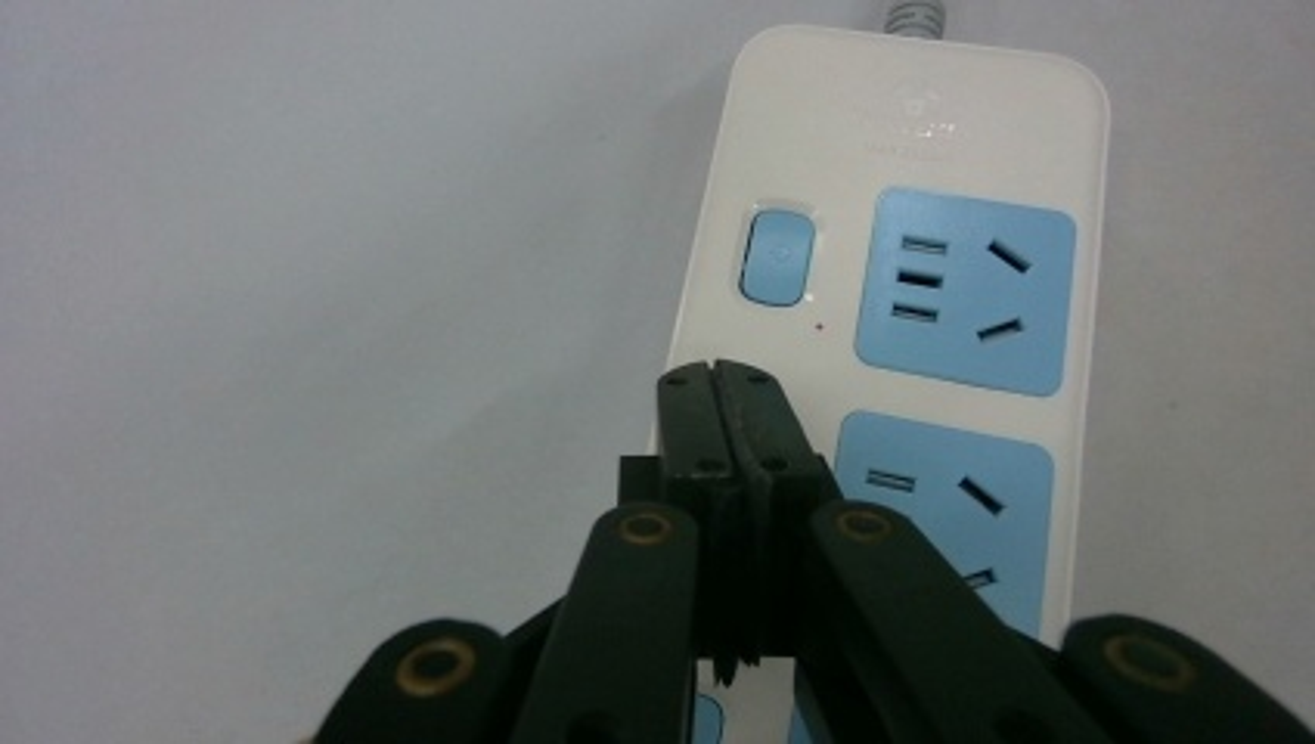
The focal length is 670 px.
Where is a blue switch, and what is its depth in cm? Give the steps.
Position in the image: (776, 255)
Edge pixels: (744, 251), (808, 263)
Apparent span = sqrt((808 - 744)^2 + (263 - 251)^2) = 65 px
True span ≈ 1.2 cm
Distance = focal length * true span / apparent span = 670 * 1.2 / 65 = 12.4 cm
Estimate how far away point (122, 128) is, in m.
0.180
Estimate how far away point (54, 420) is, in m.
0.160
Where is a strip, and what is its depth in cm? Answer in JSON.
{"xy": [935, 141], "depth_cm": 12.4}
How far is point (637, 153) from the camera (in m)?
0.163
